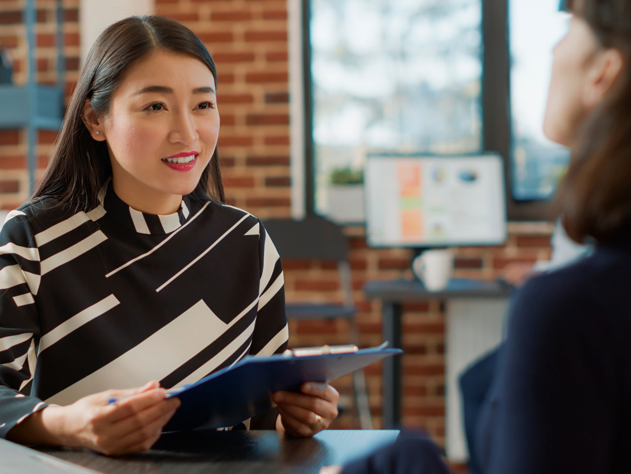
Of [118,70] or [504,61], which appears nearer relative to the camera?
[118,70]

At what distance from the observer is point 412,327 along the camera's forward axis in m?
3.10

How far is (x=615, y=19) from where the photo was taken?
0.52 m

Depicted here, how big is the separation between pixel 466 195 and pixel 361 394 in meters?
1.02

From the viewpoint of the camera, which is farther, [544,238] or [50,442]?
[544,238]

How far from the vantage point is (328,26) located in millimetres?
3184

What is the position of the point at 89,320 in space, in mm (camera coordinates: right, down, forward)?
(-364, 134, 1052)

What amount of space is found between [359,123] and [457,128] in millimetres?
471

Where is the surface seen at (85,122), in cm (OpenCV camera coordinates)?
(-42, -21, 120)

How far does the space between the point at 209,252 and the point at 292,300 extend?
1966 mm

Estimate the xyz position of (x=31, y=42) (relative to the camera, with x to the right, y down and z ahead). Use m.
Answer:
(-1.24, -0.85, 2.86)

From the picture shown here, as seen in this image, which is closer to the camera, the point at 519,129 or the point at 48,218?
the point at 48,218

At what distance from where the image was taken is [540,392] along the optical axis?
0.49 m

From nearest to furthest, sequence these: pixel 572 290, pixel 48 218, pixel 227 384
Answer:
1. pixel 572 290
2. pixel 227 384
3. pixel 48 218

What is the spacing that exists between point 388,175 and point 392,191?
0.07 metres

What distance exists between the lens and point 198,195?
1.30m

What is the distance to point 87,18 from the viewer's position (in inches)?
121

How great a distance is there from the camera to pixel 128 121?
112 centimetres

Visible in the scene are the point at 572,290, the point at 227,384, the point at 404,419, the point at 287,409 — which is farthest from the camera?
the point at 404,419

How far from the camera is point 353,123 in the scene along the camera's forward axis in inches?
126

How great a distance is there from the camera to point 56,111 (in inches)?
118

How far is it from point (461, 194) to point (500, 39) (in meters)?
0.86

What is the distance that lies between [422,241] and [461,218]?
0.19 meters
